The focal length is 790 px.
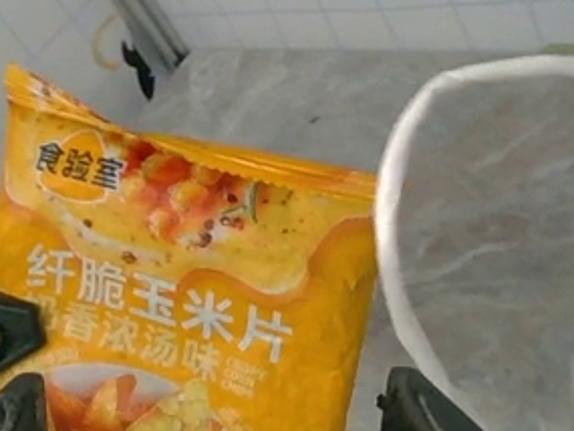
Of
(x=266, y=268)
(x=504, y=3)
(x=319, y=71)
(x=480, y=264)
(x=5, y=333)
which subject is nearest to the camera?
(x=266, y=268)

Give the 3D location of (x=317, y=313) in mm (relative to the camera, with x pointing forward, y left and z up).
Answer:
(234, -8, -28)

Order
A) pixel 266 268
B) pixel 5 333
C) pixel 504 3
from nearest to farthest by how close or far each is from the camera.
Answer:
pixel 266 268
pixel 5 333
pixel 504 3

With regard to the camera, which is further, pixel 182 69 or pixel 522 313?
pixel 182 69

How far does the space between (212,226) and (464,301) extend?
13.87 inches

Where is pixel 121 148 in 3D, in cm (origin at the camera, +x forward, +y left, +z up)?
(23.9, 5.1, 2.1)

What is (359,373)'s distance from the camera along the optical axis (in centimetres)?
55.3

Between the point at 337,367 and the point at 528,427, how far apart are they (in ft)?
0.917

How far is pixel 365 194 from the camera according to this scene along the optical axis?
227 millimetres

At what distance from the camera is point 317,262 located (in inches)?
9.11

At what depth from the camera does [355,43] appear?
830mm

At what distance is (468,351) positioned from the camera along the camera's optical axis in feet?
1.733

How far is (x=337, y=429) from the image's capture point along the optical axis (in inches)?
9.57

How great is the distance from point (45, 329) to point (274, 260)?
0.085 meters

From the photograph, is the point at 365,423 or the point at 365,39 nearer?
the point at 365,423

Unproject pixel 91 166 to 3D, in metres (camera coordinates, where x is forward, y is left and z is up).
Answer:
(0.242, 0.061, 0.015)

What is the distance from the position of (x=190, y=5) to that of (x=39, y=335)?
731 mm

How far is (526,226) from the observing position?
1.874 feet

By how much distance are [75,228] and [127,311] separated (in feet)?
0.102

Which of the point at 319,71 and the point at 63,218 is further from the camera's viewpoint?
the point at 319,71

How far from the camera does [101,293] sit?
25.2 cm

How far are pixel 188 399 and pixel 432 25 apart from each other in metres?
0.581

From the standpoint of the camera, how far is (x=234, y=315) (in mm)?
241
